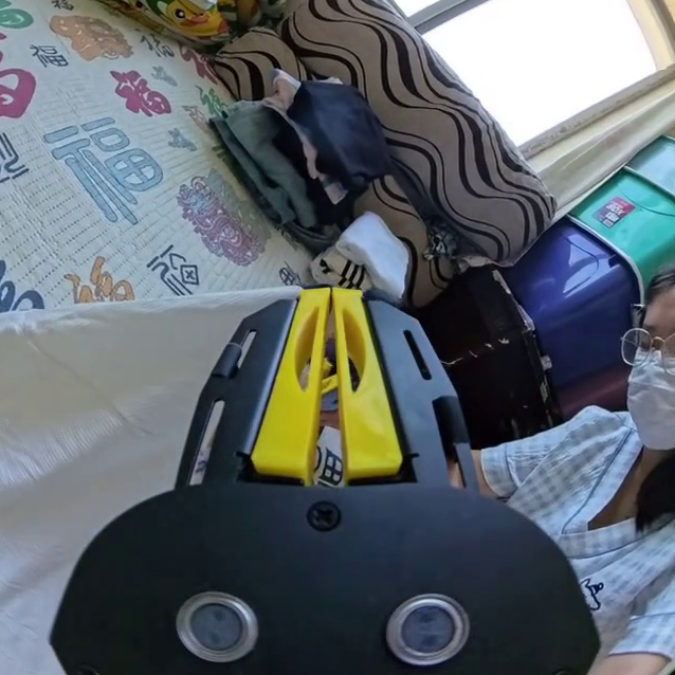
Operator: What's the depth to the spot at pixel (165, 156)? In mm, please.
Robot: 379 millimeters
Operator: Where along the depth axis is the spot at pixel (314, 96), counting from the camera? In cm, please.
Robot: 44.1 centimeters
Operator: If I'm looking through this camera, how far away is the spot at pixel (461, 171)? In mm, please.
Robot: 790 millimeters
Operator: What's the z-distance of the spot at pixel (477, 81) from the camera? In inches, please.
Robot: 37.5 inches
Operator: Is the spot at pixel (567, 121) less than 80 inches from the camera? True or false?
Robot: true
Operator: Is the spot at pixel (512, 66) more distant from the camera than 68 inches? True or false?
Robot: false
